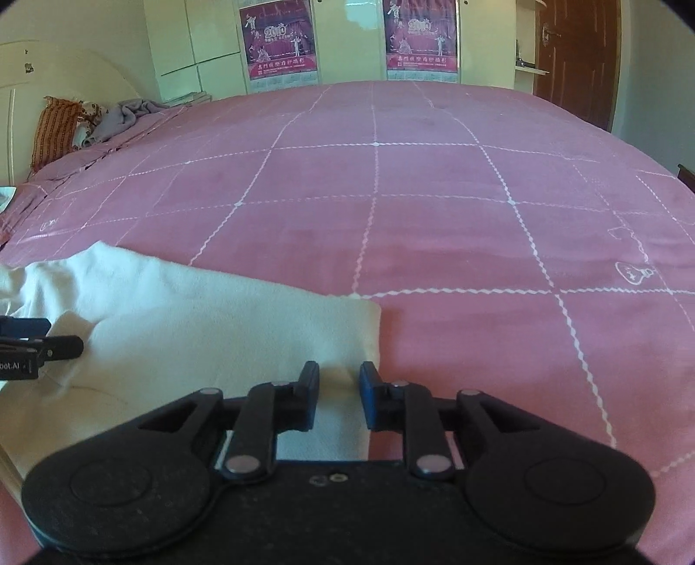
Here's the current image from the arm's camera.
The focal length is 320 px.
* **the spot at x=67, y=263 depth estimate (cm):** 28.2
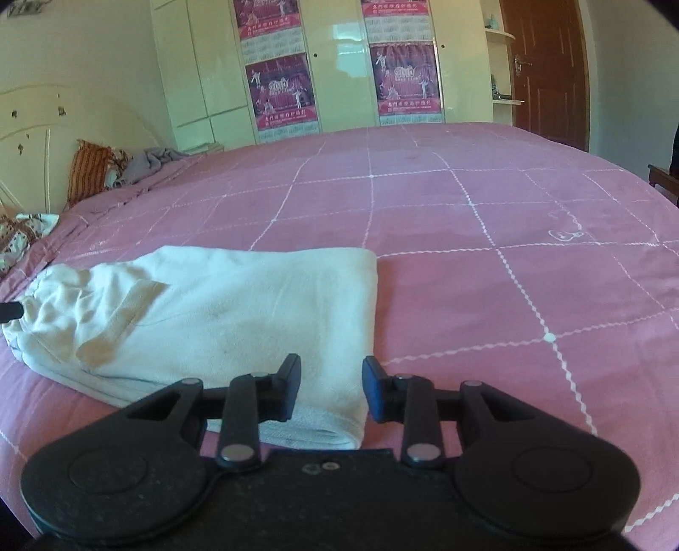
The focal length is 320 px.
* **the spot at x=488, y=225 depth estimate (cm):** 35.5
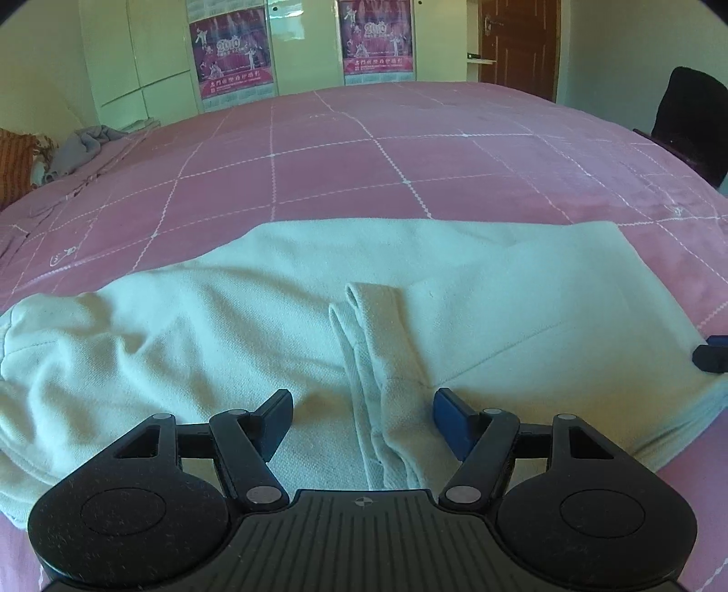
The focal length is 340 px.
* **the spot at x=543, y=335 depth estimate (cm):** 17.8
